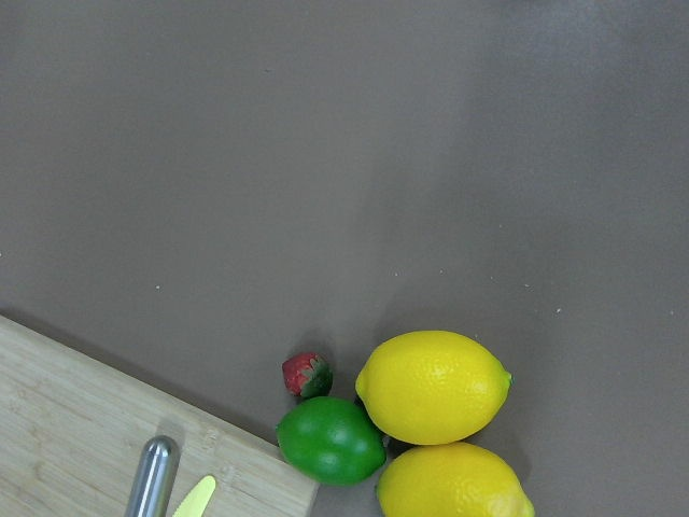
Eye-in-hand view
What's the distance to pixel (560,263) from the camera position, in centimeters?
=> ~32 centimeters.
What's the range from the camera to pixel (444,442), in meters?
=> ~0.29 meters.
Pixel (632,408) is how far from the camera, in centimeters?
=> ~31 centimeters.
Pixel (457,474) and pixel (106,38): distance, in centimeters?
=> ~43 centimeters.
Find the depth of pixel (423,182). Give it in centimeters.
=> ~34 centimeters.
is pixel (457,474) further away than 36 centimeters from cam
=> No.
